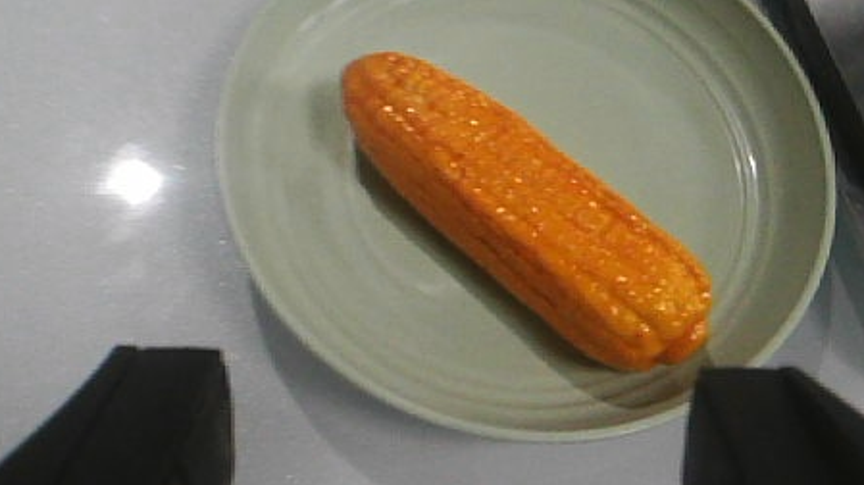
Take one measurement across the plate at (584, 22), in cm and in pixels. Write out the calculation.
True span ≈ 19.3 cm
Opposite edges: (220, 173), (832, 173)
Apparent span = 832 - 220 = 612 px
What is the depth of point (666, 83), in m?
0.342
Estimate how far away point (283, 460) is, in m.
0.274
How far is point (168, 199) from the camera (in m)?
0.307
